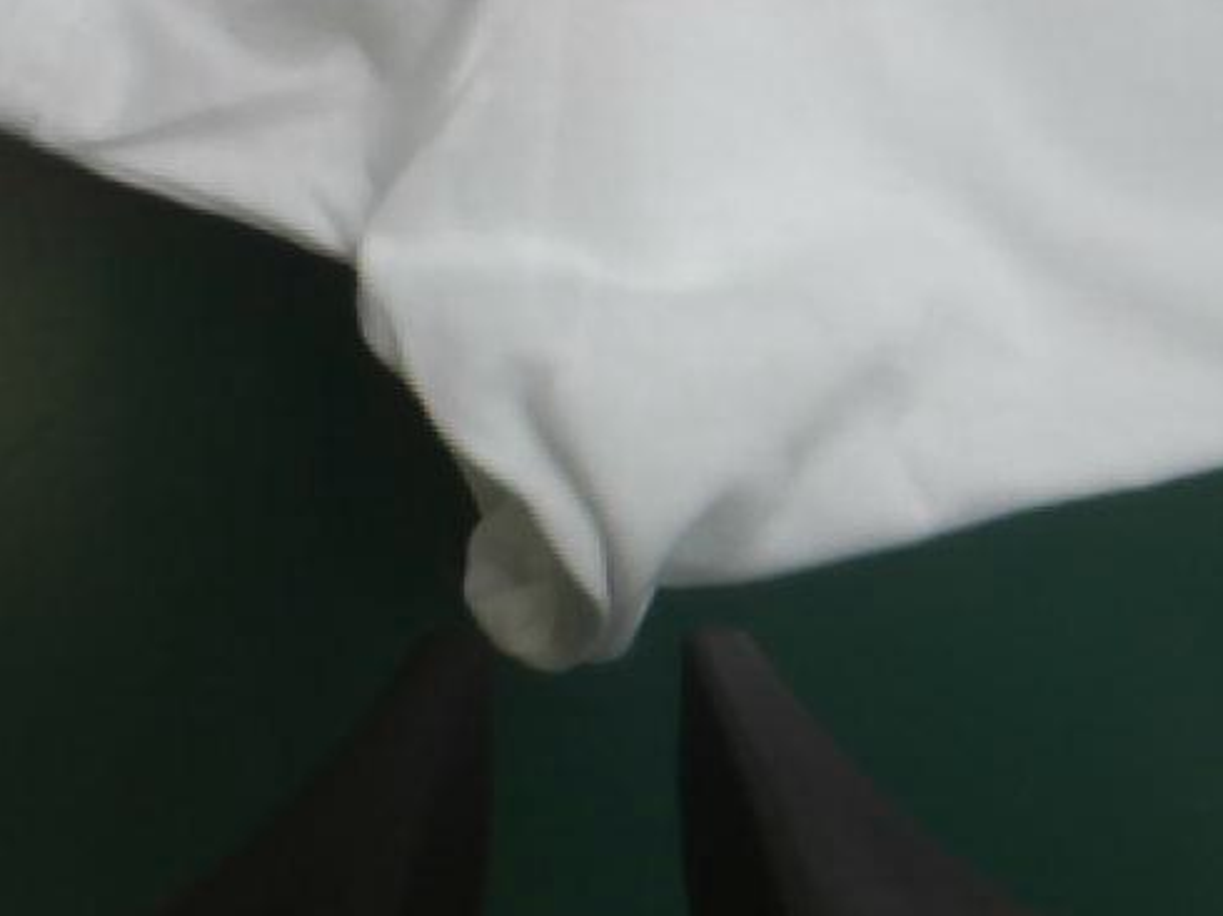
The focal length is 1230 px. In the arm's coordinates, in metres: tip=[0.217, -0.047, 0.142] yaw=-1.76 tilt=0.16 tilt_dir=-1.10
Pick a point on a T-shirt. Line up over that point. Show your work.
T-shirt: pixel (542, 585)
Spot straight below the gripper: (551, 546)
Error right in the image ~ 0.000 m
Error up in the image ~ -0.008 m
Image right, in the arm's axes = (cos(yaw), sin(yaw)) = (cos(-1.76), sin(-1.76)) = (-0.188, -0.982)
Image up, in the arm's axes = (-sin(yaw), cos(yaw)) = (0.982, -0.188)
Move = error right * image right + error up * image up = 0.000 * (-0.188, -0.982) + (-0.008) * (0.982, -0.188) = (-0.008, 0.002) m
New position = tip + move = (0.217, -0.047) + (-0.008, 0.002) = (0.209, -0.045) m
Length of the move = sqrt((-0.008)**2 + 0.002**2) = 0.008 m
Already lined up (within 0.02 m)? 0.008 < 0.02, so yes
